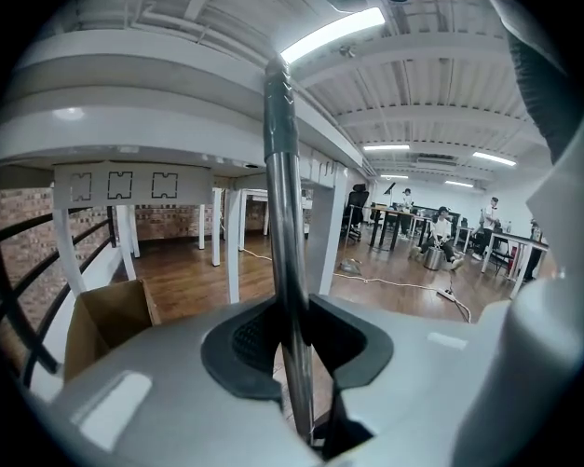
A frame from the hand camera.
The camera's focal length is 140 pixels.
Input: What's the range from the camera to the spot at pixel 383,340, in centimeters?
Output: ~4.6 centimetres
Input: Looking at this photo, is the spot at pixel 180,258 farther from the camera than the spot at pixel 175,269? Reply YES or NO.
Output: YES
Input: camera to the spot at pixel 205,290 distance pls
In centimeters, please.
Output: ~86.1 centimetres
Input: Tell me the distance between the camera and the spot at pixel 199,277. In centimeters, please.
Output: ~99.1 centimetres
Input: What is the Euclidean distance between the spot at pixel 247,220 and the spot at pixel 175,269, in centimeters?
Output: ~130.6 centimetres
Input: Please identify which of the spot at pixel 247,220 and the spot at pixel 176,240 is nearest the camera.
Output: The spot at pixel 176,240
